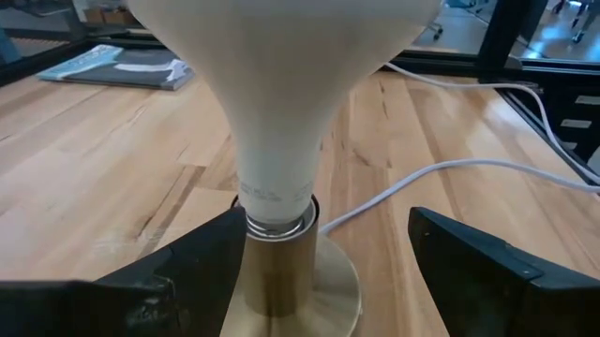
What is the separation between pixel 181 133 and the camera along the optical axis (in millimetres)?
345

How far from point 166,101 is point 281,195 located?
0.36 m

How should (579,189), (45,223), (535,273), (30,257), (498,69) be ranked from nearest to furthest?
(535,273)
(30,257)
(45,223)
(579,189)
(498,69)

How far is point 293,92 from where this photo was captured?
0.265 ft

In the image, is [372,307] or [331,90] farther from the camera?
[372,307]

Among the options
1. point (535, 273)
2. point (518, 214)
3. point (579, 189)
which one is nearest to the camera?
point (535, 273)

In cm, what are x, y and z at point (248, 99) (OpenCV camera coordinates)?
(-1.5, -2.0, 8.4)

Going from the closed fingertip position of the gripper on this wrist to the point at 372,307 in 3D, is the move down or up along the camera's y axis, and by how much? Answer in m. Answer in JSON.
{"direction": "down", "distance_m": 0.065}

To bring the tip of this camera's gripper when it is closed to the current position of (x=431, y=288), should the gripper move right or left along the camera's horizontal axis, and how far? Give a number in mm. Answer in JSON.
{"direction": "right", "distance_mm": 30}

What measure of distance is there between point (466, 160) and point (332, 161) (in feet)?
0.46

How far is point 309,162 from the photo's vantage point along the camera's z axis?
0.367ft

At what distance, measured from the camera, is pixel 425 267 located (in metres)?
0.10

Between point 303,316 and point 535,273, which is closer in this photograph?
point 535,273

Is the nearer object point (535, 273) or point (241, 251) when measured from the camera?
point (535, 273)

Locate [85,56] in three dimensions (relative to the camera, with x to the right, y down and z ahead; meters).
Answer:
(-0.377, -0.200, 0.522)

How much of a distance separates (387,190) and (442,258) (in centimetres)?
19.0

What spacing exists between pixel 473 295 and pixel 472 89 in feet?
1.61

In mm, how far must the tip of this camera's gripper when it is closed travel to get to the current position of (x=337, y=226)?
132

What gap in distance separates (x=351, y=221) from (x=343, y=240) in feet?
0.07

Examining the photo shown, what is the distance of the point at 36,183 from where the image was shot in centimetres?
26.8

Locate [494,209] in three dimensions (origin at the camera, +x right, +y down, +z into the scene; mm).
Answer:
(164, 32, 258)

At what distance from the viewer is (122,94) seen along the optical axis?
42.6 centimetres

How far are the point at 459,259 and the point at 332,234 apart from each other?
15.6cm

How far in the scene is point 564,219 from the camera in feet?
0.82

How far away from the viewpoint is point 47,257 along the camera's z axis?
20.6cm

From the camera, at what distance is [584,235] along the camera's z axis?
237 millimetres

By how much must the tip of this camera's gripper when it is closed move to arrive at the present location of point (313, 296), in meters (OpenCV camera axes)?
(-0.003, 0.060, 0.081)
